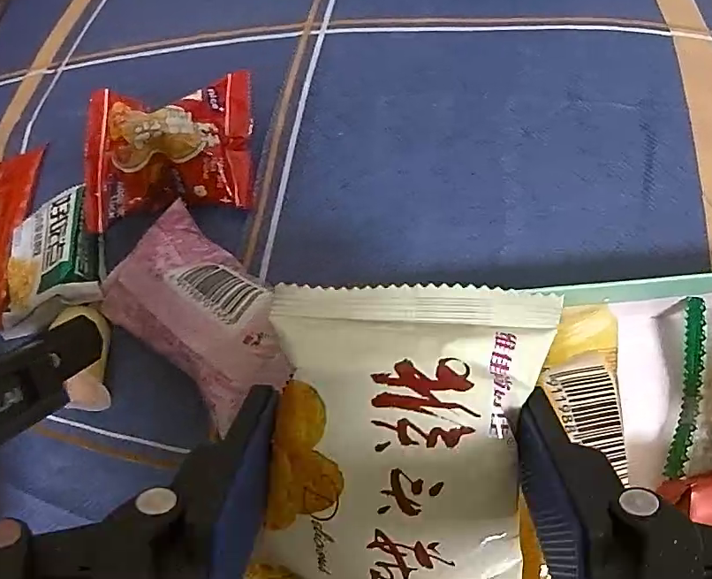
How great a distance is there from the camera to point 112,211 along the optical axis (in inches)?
9.16

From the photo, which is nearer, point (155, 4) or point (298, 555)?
point (298, 555)

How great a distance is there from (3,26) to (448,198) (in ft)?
1.49

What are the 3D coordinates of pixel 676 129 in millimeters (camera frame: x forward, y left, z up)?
(213, -148, 73)

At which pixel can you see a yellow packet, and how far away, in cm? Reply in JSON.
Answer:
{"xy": [585, 392], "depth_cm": 14.4}

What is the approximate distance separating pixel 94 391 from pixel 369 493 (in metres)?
0.16

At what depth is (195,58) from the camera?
292mm

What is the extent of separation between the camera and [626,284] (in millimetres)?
170

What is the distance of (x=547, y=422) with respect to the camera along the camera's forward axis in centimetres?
9.5

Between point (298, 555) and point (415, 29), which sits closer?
point (298, 555)

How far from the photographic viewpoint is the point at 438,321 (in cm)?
10.5

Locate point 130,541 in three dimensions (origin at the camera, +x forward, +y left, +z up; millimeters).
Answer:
(69, 33, -37)

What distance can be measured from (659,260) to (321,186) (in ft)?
0.49

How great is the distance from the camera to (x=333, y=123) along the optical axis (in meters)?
0.25

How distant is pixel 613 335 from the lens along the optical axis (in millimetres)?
167

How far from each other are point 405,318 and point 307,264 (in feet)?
0.41

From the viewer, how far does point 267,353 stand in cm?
18.6
